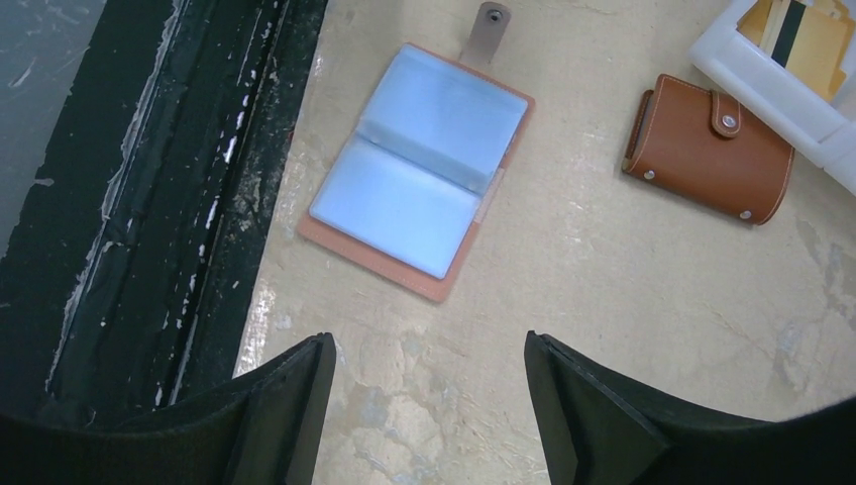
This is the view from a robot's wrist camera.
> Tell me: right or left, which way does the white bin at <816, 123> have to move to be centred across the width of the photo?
left
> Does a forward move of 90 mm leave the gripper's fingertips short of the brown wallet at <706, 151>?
yes
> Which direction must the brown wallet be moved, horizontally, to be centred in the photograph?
left
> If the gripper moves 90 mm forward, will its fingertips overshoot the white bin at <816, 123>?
no
